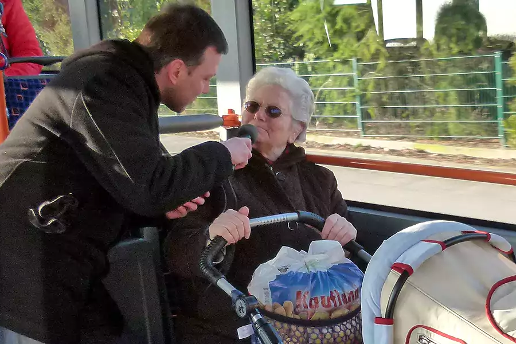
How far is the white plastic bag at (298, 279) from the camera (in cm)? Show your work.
Opposite edges: (250, 282), (362, 281)
Physical size ≈ 34.0 cm
Size in pixels = √((362 − 250)² + (282 − 281)²) = 112 px
Focal length ≈ 590 px
Distance = focal length × physical size / size in pixels = 590 × 34.0 / 112 = 179.1 cm
